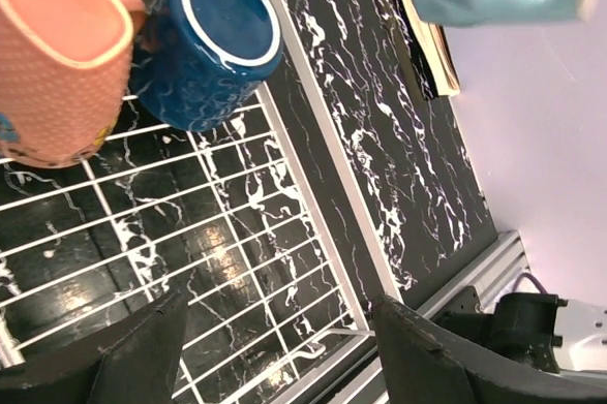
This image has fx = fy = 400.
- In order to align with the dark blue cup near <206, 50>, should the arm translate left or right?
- left
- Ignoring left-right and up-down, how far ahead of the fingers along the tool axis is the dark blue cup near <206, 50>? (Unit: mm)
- around 163 millimeters
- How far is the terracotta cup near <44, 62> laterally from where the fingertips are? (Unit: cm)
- left 10.2 centimeters
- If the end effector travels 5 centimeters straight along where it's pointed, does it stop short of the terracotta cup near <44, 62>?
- yes
